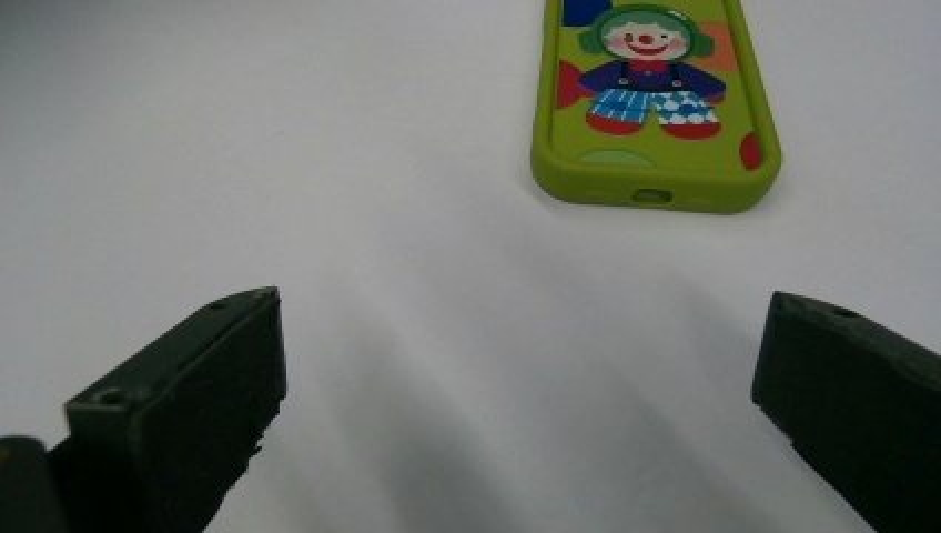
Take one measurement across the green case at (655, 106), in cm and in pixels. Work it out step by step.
Physical size ≈ 7.4 cm
Edge pixels: (538, 106), (769, 106)
Size in pixels = 769 − 538 = 231 px
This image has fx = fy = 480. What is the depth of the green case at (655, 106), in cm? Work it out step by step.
Distance from the camera = focal length × physical size ÷ size in pixels = 480 × 7.4 ÷ 231 = 15.4 cm
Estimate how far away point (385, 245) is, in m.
0.152
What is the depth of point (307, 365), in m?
0.133
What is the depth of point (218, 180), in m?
0.173
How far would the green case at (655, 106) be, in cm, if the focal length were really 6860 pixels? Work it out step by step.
Distance from the camera = focal length × physical size ÷ size in pixels = 6860 × 7.4 ÷ 231 = 219.8 cm
